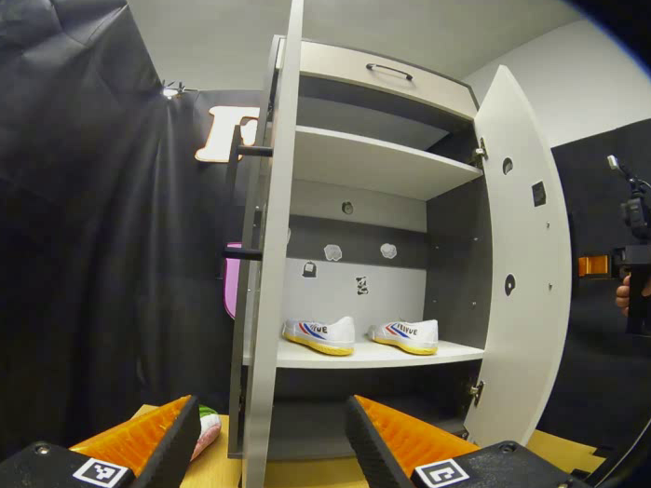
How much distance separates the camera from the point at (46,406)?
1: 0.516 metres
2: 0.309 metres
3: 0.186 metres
2
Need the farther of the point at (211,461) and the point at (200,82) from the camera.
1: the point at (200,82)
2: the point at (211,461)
1
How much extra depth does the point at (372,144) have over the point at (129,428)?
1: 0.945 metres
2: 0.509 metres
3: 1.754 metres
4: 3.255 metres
2
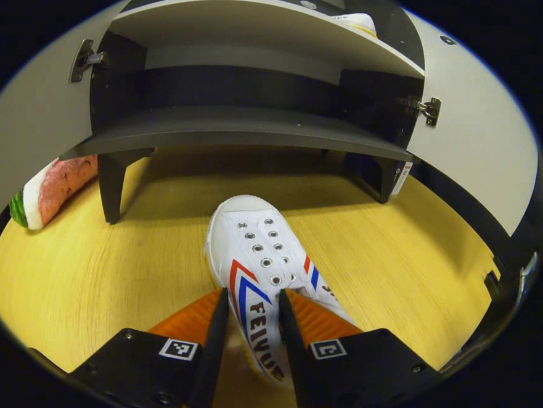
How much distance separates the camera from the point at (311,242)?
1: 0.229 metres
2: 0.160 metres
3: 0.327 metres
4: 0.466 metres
1
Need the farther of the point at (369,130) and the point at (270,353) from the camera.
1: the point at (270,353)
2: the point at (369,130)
2
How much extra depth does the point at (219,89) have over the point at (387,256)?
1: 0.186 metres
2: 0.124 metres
2
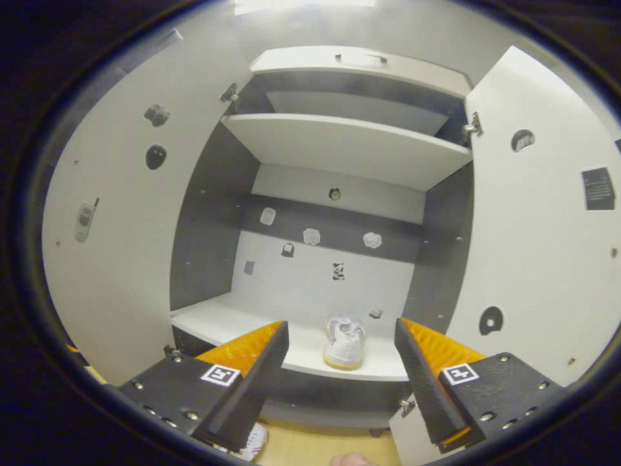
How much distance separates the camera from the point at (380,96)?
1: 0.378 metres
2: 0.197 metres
1
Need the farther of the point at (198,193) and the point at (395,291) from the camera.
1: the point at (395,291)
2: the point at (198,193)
1
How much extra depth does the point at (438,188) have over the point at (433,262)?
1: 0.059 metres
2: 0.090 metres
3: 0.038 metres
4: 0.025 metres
1
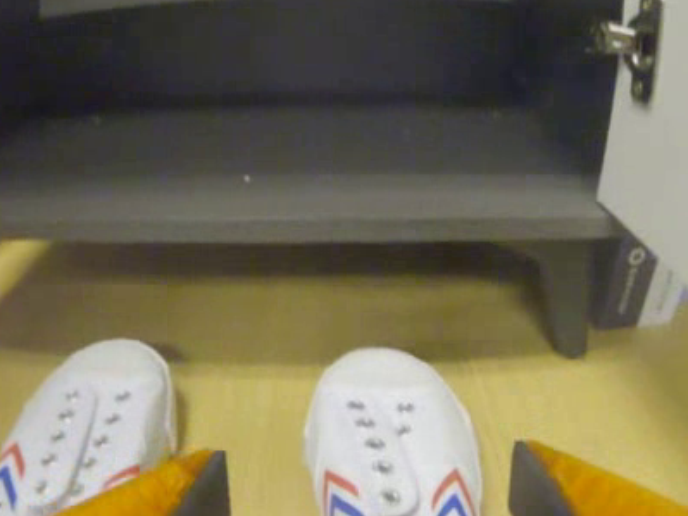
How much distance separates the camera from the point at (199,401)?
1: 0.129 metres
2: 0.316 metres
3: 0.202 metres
2
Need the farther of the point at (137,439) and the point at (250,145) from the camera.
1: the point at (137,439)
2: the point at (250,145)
2
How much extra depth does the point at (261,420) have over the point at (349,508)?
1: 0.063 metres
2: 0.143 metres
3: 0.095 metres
3
